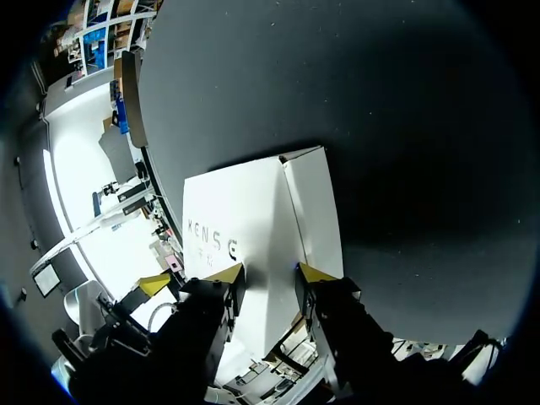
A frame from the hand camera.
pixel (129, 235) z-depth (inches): 92.3
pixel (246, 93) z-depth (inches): 5.4
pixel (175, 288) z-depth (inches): 107.8
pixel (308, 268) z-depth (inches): 3.9
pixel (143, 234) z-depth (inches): 99.4
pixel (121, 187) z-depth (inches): 83.0
